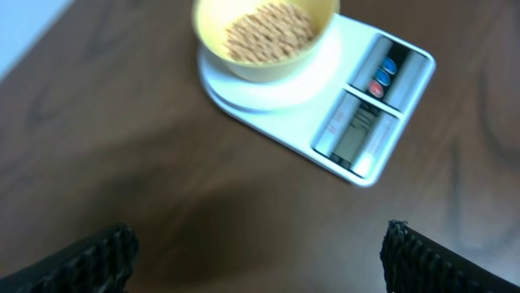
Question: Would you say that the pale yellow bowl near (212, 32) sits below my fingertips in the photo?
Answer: no

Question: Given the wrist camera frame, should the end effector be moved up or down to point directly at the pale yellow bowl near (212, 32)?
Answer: up

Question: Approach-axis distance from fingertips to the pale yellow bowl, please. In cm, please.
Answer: 19.5

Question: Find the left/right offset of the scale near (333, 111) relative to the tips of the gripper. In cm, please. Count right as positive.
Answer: 6.8

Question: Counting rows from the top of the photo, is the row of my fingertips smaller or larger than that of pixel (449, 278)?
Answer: smaller

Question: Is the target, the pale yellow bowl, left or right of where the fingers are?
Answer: left

